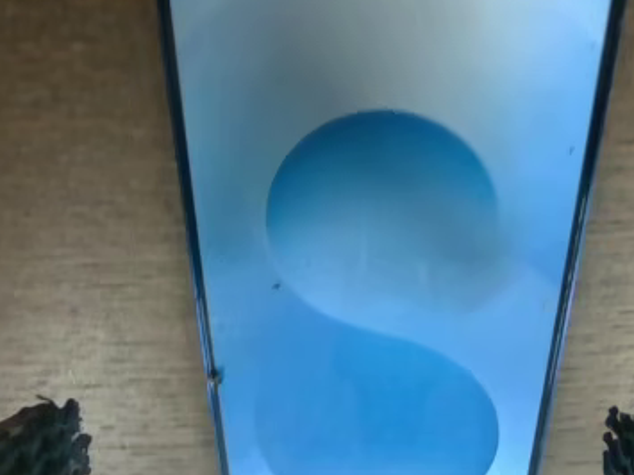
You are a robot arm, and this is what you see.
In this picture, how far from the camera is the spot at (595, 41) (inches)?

Roughly 3.7 in.

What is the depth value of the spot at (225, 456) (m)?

Roughly 0.143 m.

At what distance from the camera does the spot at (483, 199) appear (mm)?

Roughly 107 mm.

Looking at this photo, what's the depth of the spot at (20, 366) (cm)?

Roughly 14.6 cm.

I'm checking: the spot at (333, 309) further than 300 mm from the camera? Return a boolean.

False

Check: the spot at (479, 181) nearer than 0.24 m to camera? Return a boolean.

True

